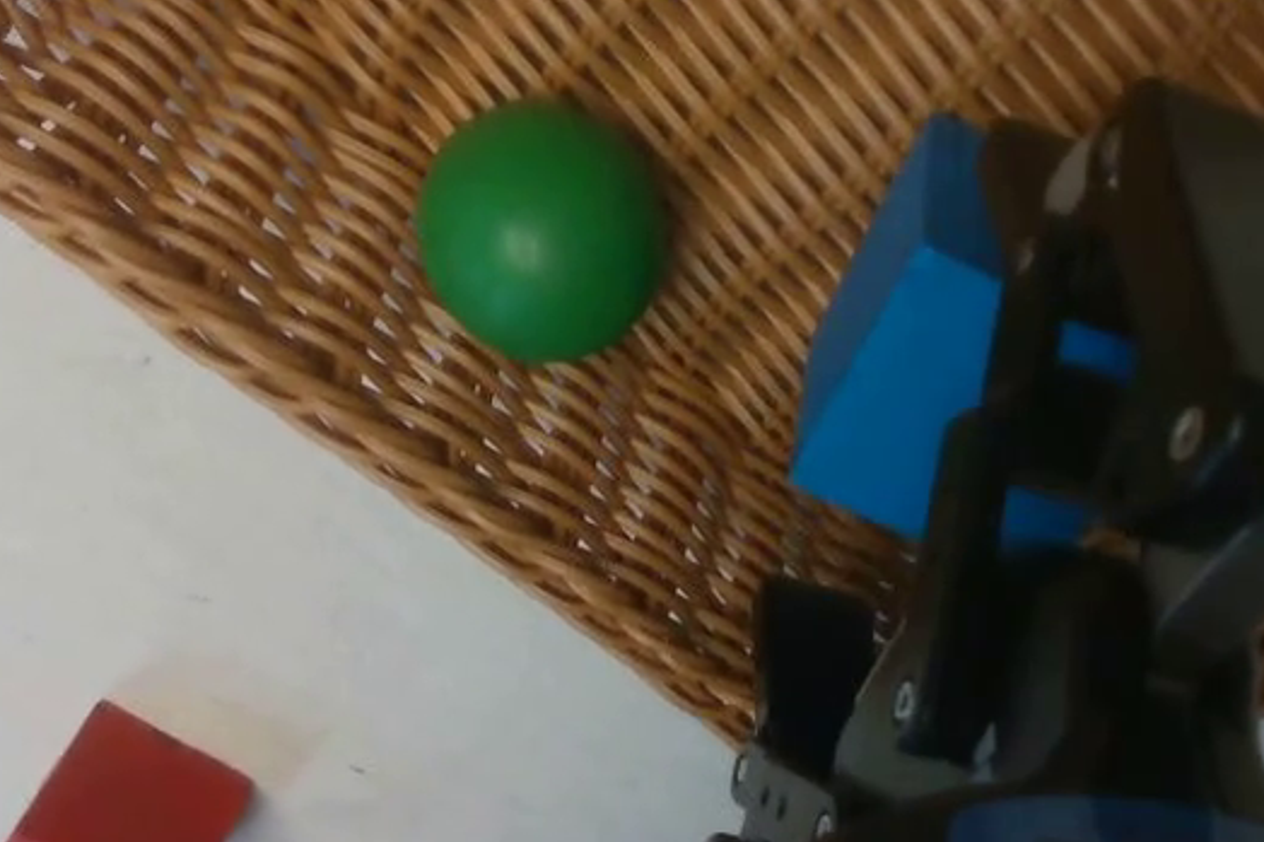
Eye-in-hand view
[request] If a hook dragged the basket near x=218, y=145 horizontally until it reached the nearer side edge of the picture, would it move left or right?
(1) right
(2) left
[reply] (2)
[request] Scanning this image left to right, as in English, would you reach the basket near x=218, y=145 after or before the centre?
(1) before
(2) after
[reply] (1)
